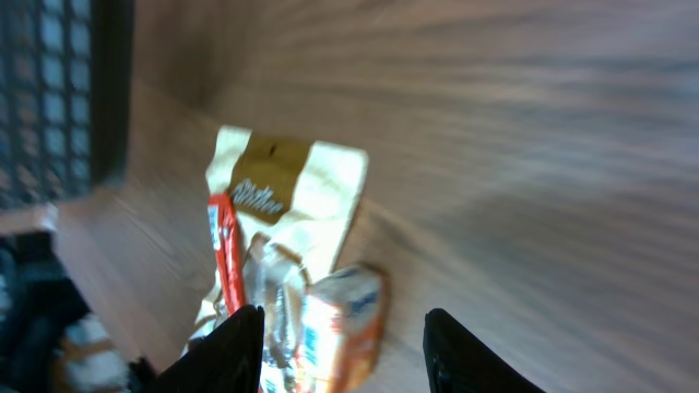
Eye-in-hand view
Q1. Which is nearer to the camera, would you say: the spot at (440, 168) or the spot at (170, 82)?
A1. the spot at (440, 168)

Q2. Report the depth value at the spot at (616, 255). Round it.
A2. 15 centimeters

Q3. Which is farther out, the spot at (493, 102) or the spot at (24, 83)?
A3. the spot at (24, 83)

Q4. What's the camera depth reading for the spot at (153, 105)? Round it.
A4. 38 centimeters

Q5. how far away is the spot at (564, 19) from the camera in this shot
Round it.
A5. 15 centimeters

